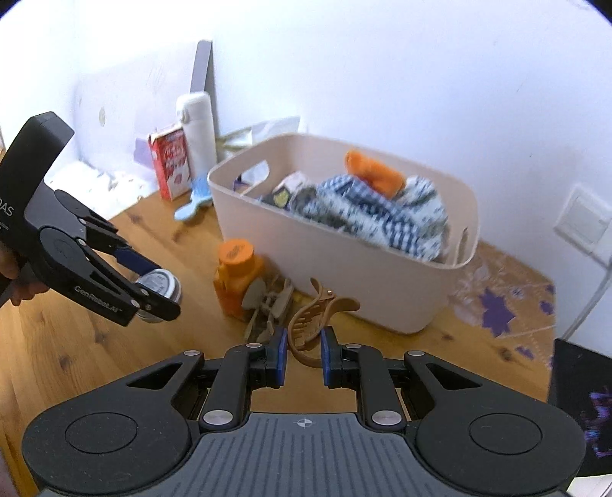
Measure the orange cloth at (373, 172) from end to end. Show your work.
Real size ≈ 5.3 cm
Edge pixels: (345, 155), (400, 189)
Apparent size = √((400 - 345)² + (189 - 155)²) = 65 px
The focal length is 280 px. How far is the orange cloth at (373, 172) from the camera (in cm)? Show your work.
Distance = focal length × real size / apparent size = 280 × 5.3 / 65 = 22.8 cm
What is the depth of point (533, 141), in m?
0.272
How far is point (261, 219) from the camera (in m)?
0.259
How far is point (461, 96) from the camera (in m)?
0.309
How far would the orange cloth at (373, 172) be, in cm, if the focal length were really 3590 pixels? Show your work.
Distance = focal length × real size / apparent size = 3590 × 5.3 / 65 = 292.7 cm
